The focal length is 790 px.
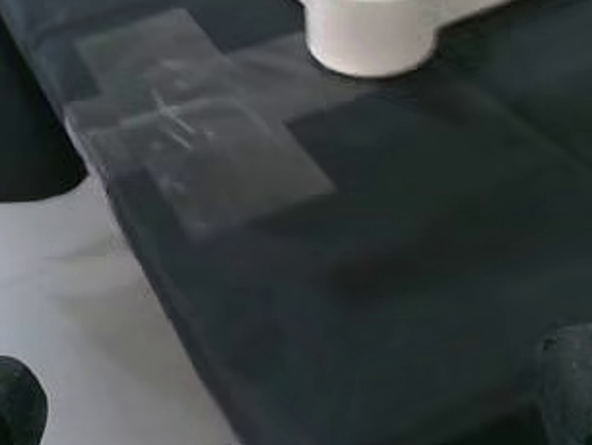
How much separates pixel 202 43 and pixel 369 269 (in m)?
0.144

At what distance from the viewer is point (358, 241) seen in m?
0.261

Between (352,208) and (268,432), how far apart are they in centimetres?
8.7

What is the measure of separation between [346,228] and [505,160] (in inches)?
2.52

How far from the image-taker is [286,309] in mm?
242

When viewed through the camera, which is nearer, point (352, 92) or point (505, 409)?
point (505, 409)

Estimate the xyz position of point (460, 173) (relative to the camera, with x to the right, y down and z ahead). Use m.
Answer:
(0.056, -0.016, 0.281)

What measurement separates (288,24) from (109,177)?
0.370 feet

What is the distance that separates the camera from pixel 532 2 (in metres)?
0.353

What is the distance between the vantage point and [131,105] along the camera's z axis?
31.6 centimetres

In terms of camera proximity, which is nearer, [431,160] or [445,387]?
[445,387]

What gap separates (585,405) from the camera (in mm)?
88

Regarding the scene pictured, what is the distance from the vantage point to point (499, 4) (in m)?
0.353

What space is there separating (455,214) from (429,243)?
1.6 cm

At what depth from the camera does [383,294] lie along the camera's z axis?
0.804ft

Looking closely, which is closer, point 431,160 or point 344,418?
point 344,418

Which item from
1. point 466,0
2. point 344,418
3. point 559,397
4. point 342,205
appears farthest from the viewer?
point 466,0

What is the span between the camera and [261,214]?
0.271 m

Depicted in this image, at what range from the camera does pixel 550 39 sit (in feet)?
1.095

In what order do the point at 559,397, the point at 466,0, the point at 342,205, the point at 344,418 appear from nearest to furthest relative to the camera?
1. the point at 559,397
2. the point at 344,418
3. the point at 342,205
4. the point at 466,0

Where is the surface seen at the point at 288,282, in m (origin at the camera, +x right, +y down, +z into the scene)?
(-0.003, 0.019, 0.250)

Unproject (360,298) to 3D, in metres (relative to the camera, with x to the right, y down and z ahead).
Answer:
(0.019, 0.023, 0.244)

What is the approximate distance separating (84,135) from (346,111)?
10.0 cm
